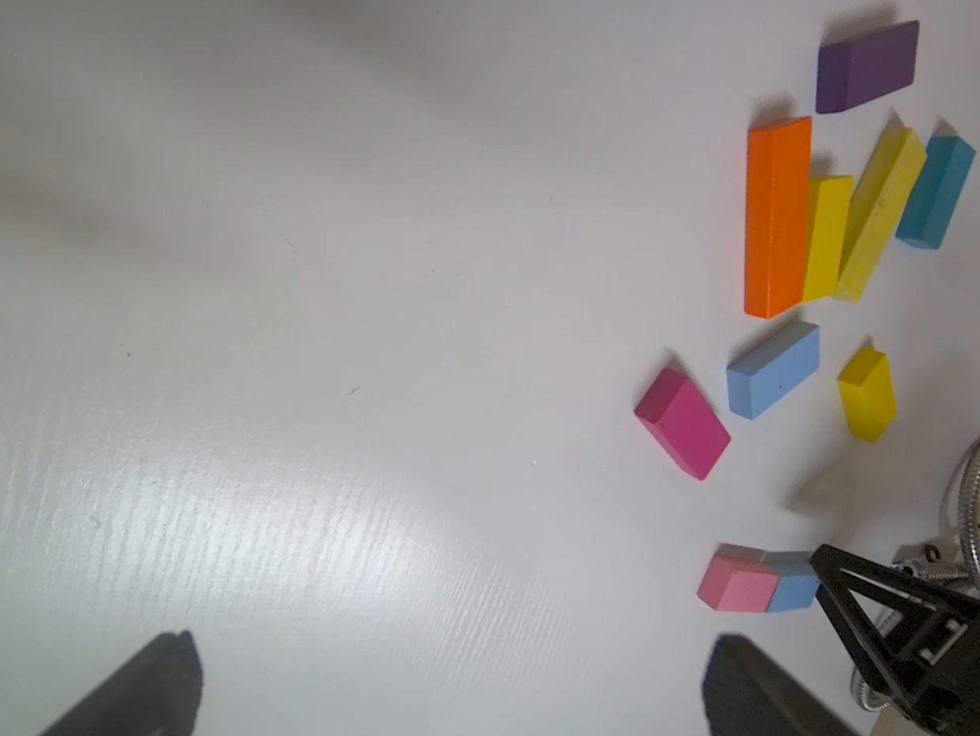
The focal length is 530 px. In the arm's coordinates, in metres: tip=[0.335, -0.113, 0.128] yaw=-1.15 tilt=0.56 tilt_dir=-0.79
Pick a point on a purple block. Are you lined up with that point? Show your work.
Purple block: at (866, 68)
Spot straight below the gripper: (296, 434)
Error right in the image ≈ 0.283 m
Error up in the image ≈ 0.133 m
Image right, in the arm's axes = (cos(yaw), sin(yaw)) = (cos(-1.15), sin(-1.15)) = (0.408, -0.913)
Image up, in the arm's axes = (-sin(yaw), cos(yaw)) = (0.913, 0.408)
Move = error right × image right + error up × image up = 0.283 × (0.408, -0.913) + 0.133 × (0.913, 0.408) = (0.237, -0.204) m
Target = tip + move = (0.335, -0.113) + (0.237, -0.204) = (0.572, -0.317) m
Length of the move = √(0.237² + (-0.204)²) = 0.313 m
Lined up (within 0.02 m)? 0.313 ≥ 0.02, so no
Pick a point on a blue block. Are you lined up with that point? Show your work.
Blue block: at (782, 360)
Spot straight below the gripper: (296, 434)
Error right in the image ≈ 0.260 m
Error up in the image ≈ -0.006 m (as if seen from straight overhead; perspective puts the point's pixel above the landing spot)
Image right, in the arm's axes = (cos(yaw), sin(yaw)) = (cos(-1.15), sin(-1.15)) = (0.408, -0.913)
Image up, in the arm's axes = (-sin(yaw), cos(yaw)) = (0.913, 0.408)
Move = error right × image right + error up × image up = 0.260 × (0.408, -0.913) + (-0.006) × (0.913, 0.408) = (0.101, -0.240) m
Target = tip + move = (0.335, -0.113) + (0.101, -0.240) = (0.436, -0.353) m
Length of the move = √(0.101² + (-0.240)²) = 0.260 m
Lined up (within 0.02 m)? 0.260 ≥ 0.02, so no
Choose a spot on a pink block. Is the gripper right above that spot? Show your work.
Pink block: at (677, 416)
Spot straight below the gripper: (296, 434)
Error right in the image ≈ 0.181 m
Error up in the image ≈ -0.023 m (as if seen from straight overhead; perspective puts the point's pixel above the landing spot)
Image right, in the arm's axes = (cos(yaw), sin(yaw)) = (cos(-1.15), sin(-1.15)) = (0.408, -0.913)
Image up, in the arm's axes = (-sin(yaw), cos(yaw)) = (0.913, 0.408)
Move = error right × image right + error up × image up = 0.181 × (0.408, -0.913) + (-0.023) × (0.913, 0.408) = (0.053, -0.175) m
Target = tip + move = (0.335, -0.113) + (0.053, -0.175) = (0.388, -0.288) m
Length of the move = √(0.053² + (-0.175)²) = 0.183 m
Lined up (within 0.02 m)? 0.183 ≥ 0.02, so no
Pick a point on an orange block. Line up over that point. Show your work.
Orange block: at (782, 140)
Spot straight below the gripper: (296, 434)
Error right in the image ≈ 0.228 m
Error up in the image ≈ 0.100 m
Image right, in the arm's axes = (cos(yaw), sin(yaw)) = (cos(-1.15), sin(-1.15)) = (0.408, -0.913)
Image up, in the arm's axes = (-sin(yaw), cos(yaw)) = (0.913, 0.408)
Move = error right × image right + error up × image up = 0.228 × (0.408, -0.913) + 0.100 × (0.913, 0.408) = (0.184, -0.167) m
Target = tip + move = (0.335, -0.113) + (0.184, -0.167) = (0.519, -0.280) m
Length of the move = √(0.184² + (-0.167)²) = 0.248 m
Lined up to begin with (within 0.02 m)? 0.248 ≥ 0.02, so no
